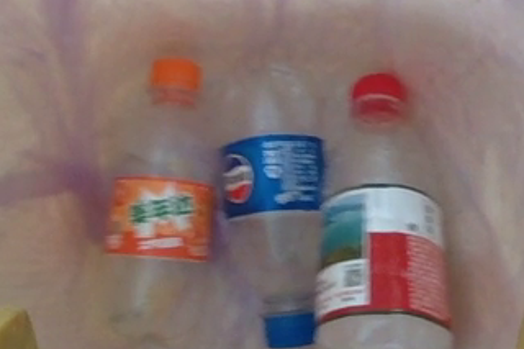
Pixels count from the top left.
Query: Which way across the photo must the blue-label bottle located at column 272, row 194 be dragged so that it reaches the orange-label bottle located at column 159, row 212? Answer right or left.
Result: left
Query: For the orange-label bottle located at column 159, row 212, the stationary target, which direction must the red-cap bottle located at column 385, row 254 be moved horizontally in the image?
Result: left
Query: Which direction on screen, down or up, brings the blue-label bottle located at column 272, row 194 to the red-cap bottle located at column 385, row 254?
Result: down
